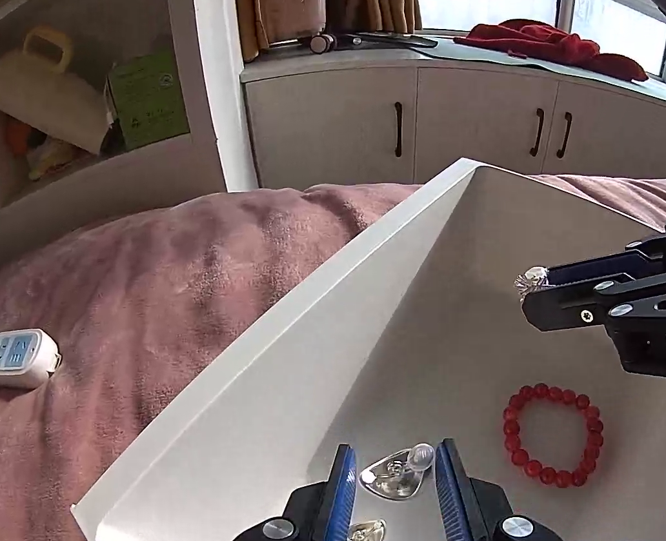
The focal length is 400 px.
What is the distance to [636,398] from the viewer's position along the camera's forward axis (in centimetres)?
18.1

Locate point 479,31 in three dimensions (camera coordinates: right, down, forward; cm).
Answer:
(42.6, -80.9, 106.5)

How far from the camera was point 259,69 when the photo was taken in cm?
75.7

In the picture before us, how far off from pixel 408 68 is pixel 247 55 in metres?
0.345

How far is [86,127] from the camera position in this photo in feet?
1.444

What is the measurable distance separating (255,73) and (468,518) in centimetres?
83.7

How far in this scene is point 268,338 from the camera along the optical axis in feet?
0.484

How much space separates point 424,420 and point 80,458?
23.0cm

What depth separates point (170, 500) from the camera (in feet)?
0.383

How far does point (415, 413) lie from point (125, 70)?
498 mm

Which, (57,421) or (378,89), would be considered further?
(378,89)

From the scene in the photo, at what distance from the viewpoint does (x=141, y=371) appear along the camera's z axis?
0.856 ft

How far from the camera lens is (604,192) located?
1.309 feet

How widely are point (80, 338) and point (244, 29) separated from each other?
0.726m

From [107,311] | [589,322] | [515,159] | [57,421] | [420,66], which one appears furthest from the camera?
[515,159]

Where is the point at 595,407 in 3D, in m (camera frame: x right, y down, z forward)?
(0.163, 0.079, 0.197)

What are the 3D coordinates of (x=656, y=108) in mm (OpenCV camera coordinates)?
(862, -533, 780)

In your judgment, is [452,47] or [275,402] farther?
[452,47]

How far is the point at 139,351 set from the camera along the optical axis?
0.276 metres

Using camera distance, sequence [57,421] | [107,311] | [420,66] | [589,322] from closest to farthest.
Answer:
[589,322], [57,421], [107,311], [420,66]

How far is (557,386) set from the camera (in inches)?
8.37

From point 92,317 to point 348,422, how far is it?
0.256m
